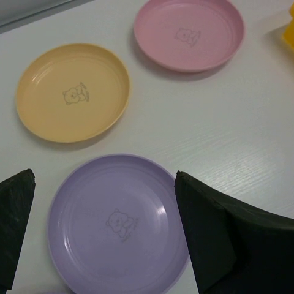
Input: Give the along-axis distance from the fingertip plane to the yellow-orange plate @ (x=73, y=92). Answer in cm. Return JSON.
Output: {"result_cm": 26.8}
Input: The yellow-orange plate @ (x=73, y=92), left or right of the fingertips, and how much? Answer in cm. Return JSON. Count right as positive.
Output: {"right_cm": -6.9}
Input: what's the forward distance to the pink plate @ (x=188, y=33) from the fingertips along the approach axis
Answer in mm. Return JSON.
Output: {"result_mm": 375}
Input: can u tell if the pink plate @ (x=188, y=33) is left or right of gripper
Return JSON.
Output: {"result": "right"}
